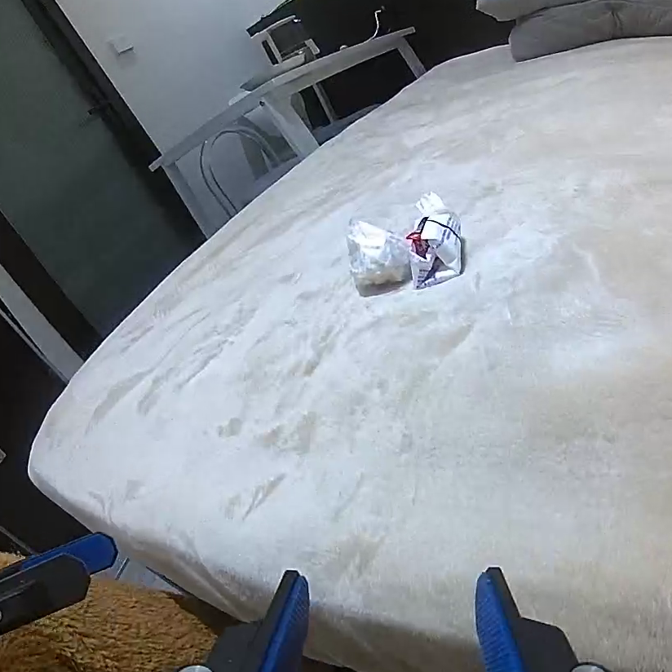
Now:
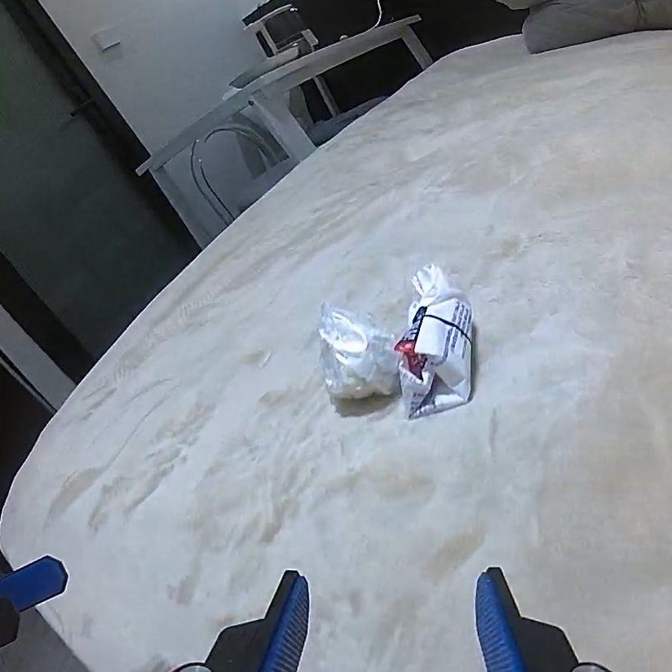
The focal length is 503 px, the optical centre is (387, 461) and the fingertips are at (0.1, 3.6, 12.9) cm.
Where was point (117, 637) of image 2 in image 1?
[166, 484]
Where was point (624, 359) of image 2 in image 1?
[568, 237]
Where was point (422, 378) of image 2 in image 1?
[426, 257]
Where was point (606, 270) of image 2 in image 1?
[559, 195]
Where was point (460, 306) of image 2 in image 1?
[452, 218]
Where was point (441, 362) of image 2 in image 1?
[439, 245]
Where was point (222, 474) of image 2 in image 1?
[268, 341]
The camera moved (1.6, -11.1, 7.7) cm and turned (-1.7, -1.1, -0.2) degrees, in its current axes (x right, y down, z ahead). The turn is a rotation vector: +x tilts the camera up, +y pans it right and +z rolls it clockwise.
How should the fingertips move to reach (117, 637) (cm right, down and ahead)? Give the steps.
Match in image 1: (166, 484)
Lens distortion: too large to triangulate
Depth by eye ≈ 28.5 cm
Right of the camera ≈ -18.0 cm
Down from the camera ≈ 11.7 cm
Offset = (right, down, depth) − fingertips = (-18.0, 11.7, 28.5) − (0.1, 3.6, 12.9) = (-18.1, 8.1, 15.6) cm
Between the fingers? no
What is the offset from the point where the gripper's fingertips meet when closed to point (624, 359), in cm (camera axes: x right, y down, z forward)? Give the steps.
Match in image 1: (568, 237)
Lens distortion: too large to triangulate
Depth by eye ≈ 21.4 cm
Right of the camera ≈ 11.1 cm
Down from the camera ≈ -4.8 cm
Offset = (right, down, depth) − fingertips = (11.1, -4.8, 21.4) − (0.1, 3.6, 12.9) = (11.0, -8.4, 8.5) cm
Between the fingers? no
